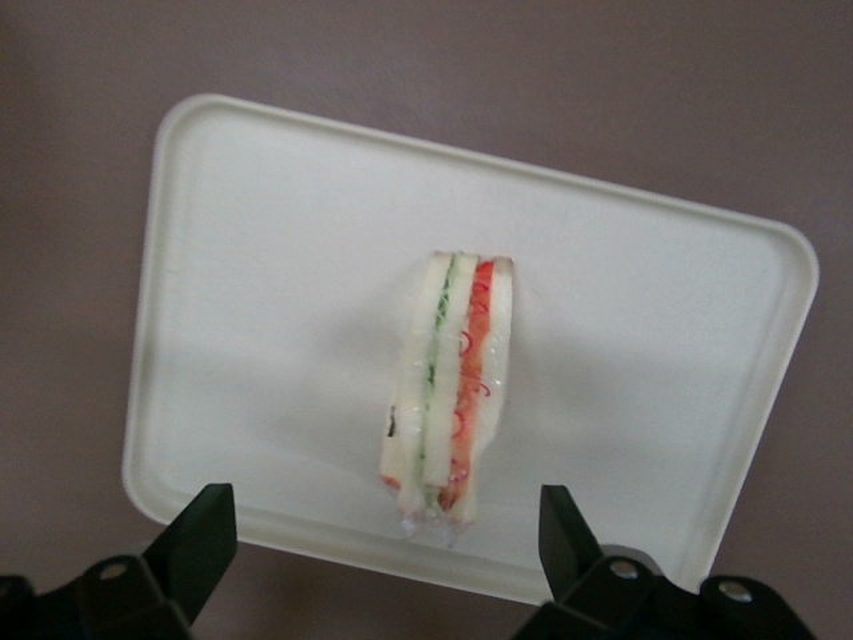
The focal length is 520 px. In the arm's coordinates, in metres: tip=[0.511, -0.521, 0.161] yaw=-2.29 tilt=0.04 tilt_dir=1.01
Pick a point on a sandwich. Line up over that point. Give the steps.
Sandwich: pixel (447, 402)
Going straight down, the gripper lands at: (409, 410)
Gap right in the picture ~ 0.017 m
Gap up in the picture ~ 0.005 m
Picture right, in the arm's axes = (cos(yaw), sin(yaw)) = (cos(-2.29), sin(-2.29)) = (-0.659, -0.752)
Picture up, in the arm's axes = (-sin(yaw), cos(yaw)) = (0.752, -0.659)
Move = gap right * picture right + gap up * picture up = 0.017 * (-0.659, -0.752) + 0.005 * (0.752, -0.659) = (-0.007, -0.016) m
Goal = tip + move = (0.511, -0.521) + (-0.007, -0.016) = (0.504, -0.537) m
Distance to move = sqrt((-0.007)**2 + (-0.016)**2) = 0.017 m
Lined up already (within 0.02 m)? 0.017 < 0.02, so yes
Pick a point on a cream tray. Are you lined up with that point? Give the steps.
Cream tray: pixel (268, 335)
Going straight down, the gripper lands at: (409, 410)
Gap right in the picture ~ -0.093 m
Gap up in the picture ~ 0.021 m
Picture right, in the arm's axes = (cos(yaw), sin(yaw)) = (cos(-2.29), sin(-2.29)) = (-0.659, -0.752)
Picture up, in the arm's axes = (-sin(yaw), cos(yaw)) = (0.752, -0.659)
Move = gap right * picture right + gap up * picture up = -0.093 * (-0.659, -0.752) + 0.021 * (0.752, -0.659) = (0.077, 0.056) m
Goal = tip + move = (0.511, -0.521) + (0.077, 0.056) = (0.588, -0.465) m
Distance to move = sqrt(0.077**2 + 0.056**2) = 0.095 m
Lined up (within 0.02 m)? 0.095 >= 0.02, so no
